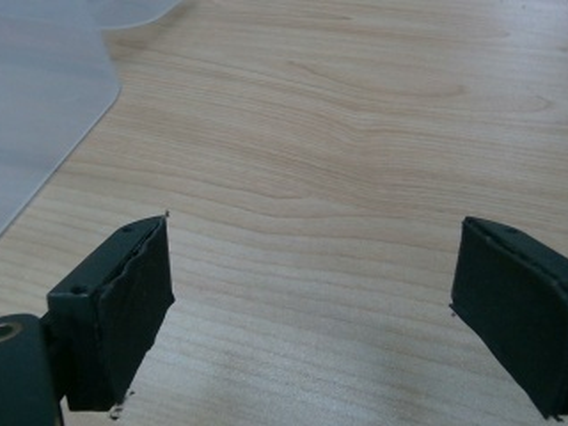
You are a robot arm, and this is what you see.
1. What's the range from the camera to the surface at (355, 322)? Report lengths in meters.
~0.134 m.
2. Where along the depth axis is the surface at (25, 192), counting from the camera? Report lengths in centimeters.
~17.3 cm.
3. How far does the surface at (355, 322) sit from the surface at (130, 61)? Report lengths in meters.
~0.202 m.
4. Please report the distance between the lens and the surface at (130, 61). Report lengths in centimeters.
~23.3 cm.
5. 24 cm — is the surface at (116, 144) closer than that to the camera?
Yep.
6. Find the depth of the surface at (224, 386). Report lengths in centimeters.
~12.3 cm.
